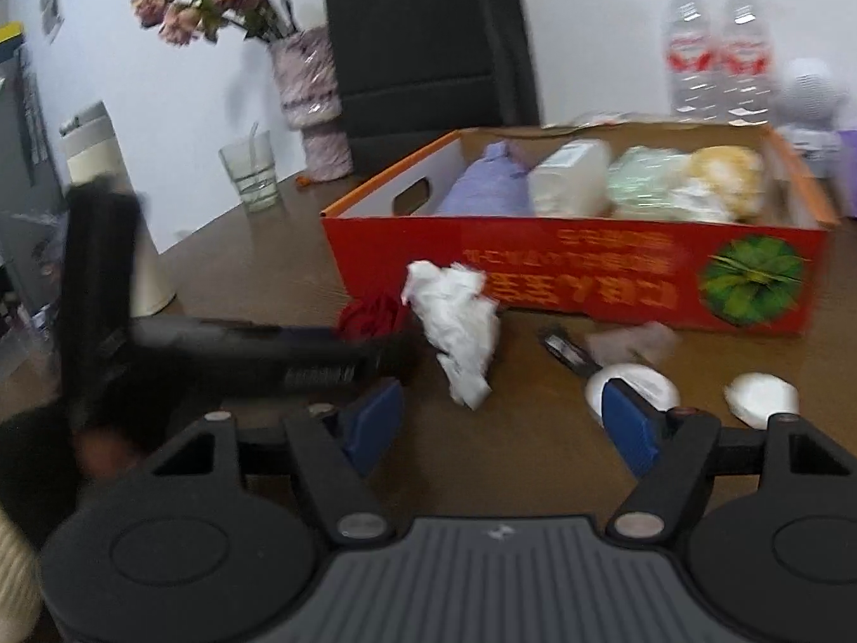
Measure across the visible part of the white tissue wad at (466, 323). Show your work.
Actual size ≈ 3.9 cm
Edges: (430, 342), (496, 308)
Size in the image = √((496 - 430)² + (342 - 308)²) = 74 px
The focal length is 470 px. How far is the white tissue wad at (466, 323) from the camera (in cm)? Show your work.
Depth = focal length × actual size / size in the image = 470 × 3.9 / 74 = 24.8 cm
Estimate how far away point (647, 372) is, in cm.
22.0
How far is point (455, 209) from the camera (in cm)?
38.7
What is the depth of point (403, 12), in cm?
49.7
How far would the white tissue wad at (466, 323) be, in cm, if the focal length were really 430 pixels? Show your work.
Depth = focal length × actual size / size in the image = 430 × 3.9 / 74 = 22.7 cm
